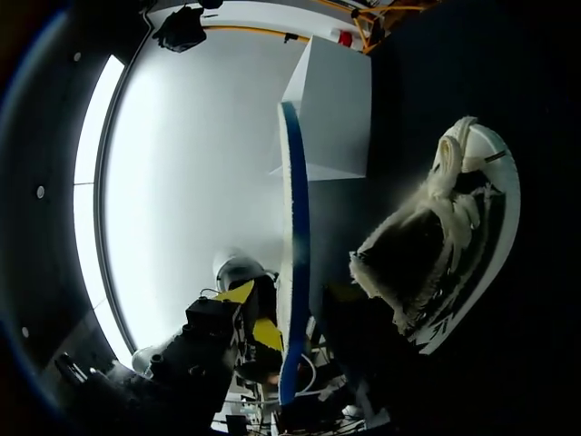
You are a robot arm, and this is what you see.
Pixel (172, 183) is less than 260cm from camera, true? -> yes
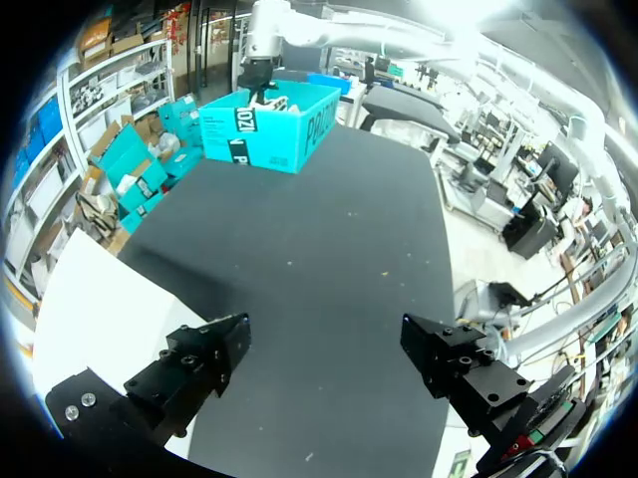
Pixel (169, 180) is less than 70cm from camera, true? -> no
